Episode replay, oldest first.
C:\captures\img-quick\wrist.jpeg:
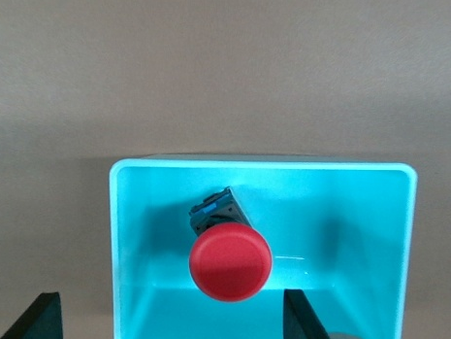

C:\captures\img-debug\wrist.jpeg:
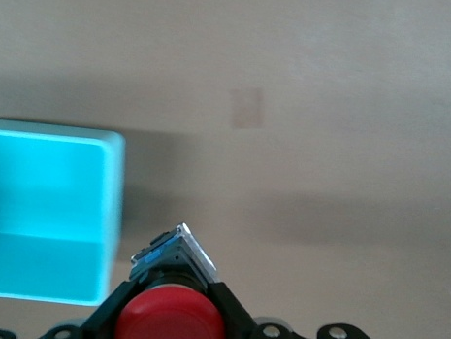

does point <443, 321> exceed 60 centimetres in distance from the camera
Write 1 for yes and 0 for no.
0

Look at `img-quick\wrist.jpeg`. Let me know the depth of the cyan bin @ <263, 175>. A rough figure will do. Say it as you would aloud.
Twenty-five centimetres

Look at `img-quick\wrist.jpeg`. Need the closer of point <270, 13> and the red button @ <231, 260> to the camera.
The red button @ <231, 260>

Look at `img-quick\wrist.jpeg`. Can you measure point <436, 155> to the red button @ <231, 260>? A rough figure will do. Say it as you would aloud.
Seventeen centimetres

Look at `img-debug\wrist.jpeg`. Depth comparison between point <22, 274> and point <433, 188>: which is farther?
Point <433, 188>

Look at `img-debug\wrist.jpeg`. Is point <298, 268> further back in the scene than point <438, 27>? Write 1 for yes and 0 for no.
1

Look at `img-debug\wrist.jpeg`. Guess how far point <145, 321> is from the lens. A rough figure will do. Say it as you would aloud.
Thirteen centimetres

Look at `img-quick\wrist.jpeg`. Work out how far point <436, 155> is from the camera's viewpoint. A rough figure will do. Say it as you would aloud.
Twenty-six centimetres

